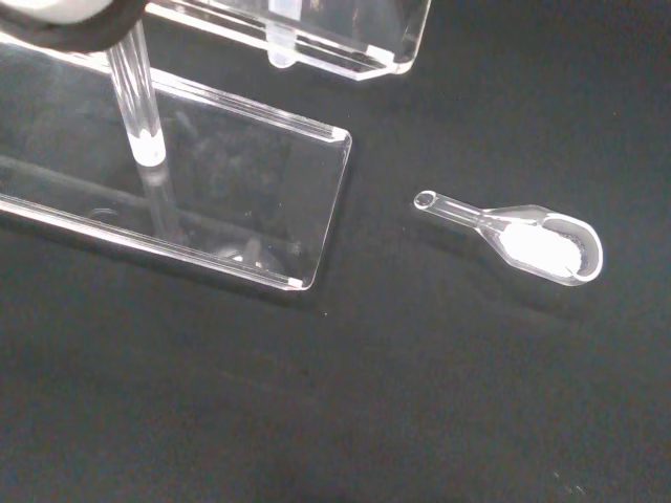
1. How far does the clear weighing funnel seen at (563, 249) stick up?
0.8 inches
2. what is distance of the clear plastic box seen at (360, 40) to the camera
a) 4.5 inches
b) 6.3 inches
b) 6.3 inches
